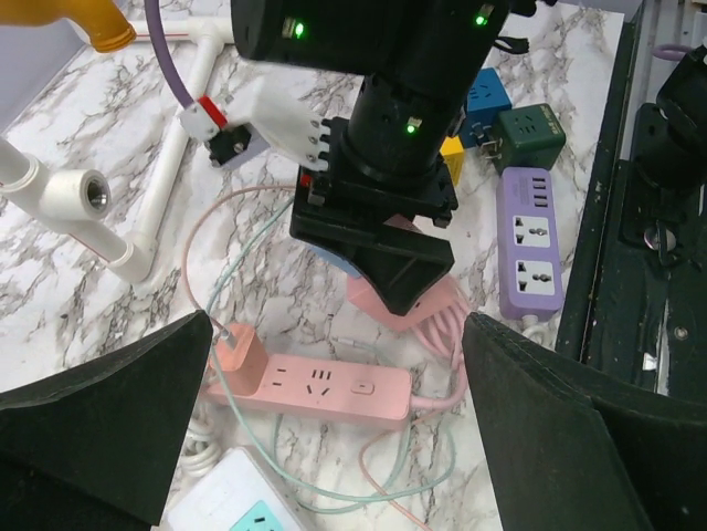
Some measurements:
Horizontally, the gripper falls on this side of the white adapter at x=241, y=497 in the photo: right
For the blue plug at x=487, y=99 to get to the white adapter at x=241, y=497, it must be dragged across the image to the left.
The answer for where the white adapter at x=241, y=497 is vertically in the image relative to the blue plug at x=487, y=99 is down.
